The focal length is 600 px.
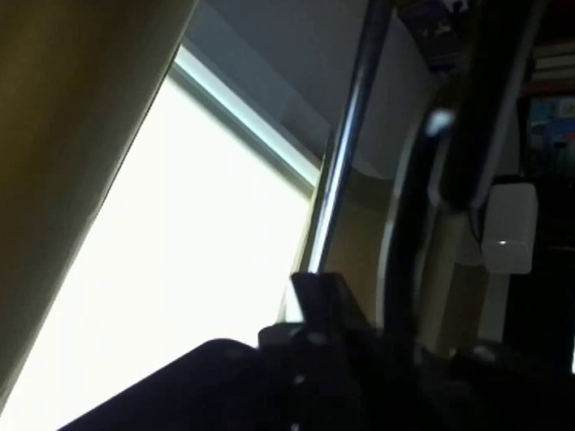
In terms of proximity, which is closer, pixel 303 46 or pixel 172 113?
pixel 172 113

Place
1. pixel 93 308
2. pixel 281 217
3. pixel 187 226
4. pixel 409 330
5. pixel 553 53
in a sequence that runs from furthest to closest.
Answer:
pixel 553 53
pixel 281 217
pixel 187 226
pixel 93 308
pixel 409 330

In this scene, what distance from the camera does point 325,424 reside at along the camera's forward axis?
93 mm

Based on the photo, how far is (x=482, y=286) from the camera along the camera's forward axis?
60.44 inches

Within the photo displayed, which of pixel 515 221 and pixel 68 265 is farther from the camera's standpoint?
pixel 515 221

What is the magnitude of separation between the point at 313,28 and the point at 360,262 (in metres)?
0.638

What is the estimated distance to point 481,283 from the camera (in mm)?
1537

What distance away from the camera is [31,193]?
68.0 cm

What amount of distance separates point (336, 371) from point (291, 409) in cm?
1.7

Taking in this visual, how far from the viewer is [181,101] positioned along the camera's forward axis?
1.168m

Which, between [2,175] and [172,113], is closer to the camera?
[2,175]

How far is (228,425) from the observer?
0.394 ft

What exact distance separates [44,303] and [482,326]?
115.1 cm

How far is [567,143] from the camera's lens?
1.600 meters

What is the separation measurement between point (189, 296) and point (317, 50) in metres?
0.738

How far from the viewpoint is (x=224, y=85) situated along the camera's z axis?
1213mm

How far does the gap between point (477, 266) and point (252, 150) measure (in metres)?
0.648

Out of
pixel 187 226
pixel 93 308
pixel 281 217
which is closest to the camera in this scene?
pixel 93 308

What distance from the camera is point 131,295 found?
1030 mm

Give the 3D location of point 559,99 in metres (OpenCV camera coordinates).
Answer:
(0.669, -0.287, 1.618)

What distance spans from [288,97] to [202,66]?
299 millimetres

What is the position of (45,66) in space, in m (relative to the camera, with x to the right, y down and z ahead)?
(-0.319, -0.197, 0.764)

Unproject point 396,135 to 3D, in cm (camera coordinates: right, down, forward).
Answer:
(29.8, -22.2, 173.6)
